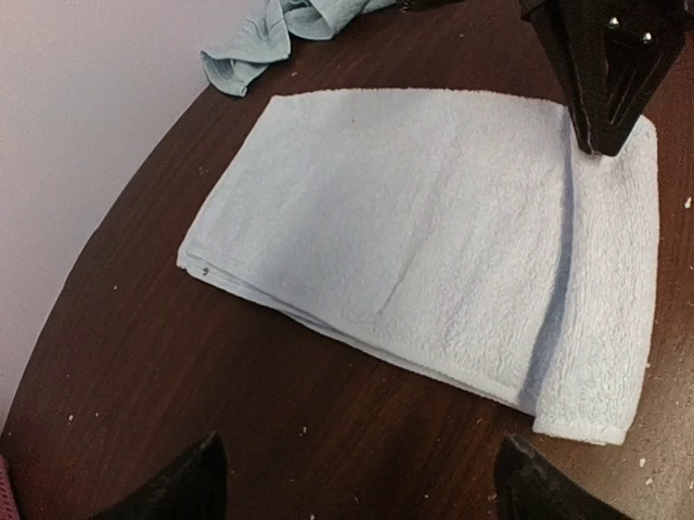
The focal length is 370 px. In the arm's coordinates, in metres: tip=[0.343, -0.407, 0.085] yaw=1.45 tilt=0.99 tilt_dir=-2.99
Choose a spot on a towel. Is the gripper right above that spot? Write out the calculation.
Towel: at (439, 230)
Where the gripper would land: (418, 457)
Error right in the picture ≈ 0.021 m
Error up in the picture ≈ 0.106 m
Picture right, in the arm's axes = (cos(yaw), sin(yaw)) = (cos(1.45), sin(1.45)) = (0.121, 0.993)
Picture up, in the arm's axes = (-sin(yaw), cos(yaw)) = (-0.993, 0.121)
Move = error right · picture right + error up · picture up = 0.021 · (0.121, 0.993) + 0.106 · (-0.993, 0.121) = (-0.103, 0.034) m
Target = tip + move = (0.343, -0.407) + (-0.103, 0.034) = (0.240, -0.373) m
Distance to move = √((-0.103)² + 0.034²) = 0.108 m
Lined up (within 0.02 m)? 0.108 ≥ 0.02, so no
